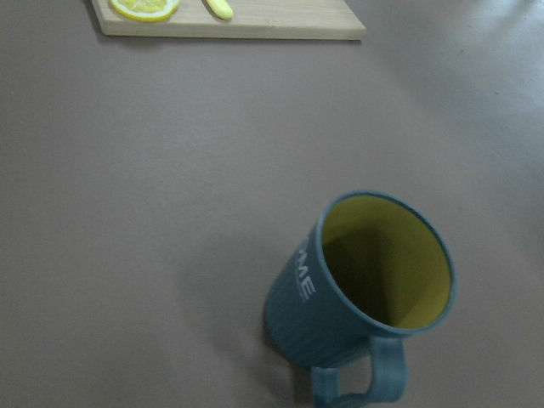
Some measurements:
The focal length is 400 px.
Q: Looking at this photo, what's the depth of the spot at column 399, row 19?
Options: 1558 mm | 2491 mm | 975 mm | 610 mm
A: 610 mm
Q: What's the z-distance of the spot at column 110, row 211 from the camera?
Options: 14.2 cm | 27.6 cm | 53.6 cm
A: 27.6 cm
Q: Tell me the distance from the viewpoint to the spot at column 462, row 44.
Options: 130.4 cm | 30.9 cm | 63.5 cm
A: 63.5 cm
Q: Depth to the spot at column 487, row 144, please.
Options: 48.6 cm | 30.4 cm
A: 48.6 cm
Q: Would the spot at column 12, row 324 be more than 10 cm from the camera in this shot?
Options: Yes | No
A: Yes
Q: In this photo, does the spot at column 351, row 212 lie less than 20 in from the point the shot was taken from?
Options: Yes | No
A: Yes
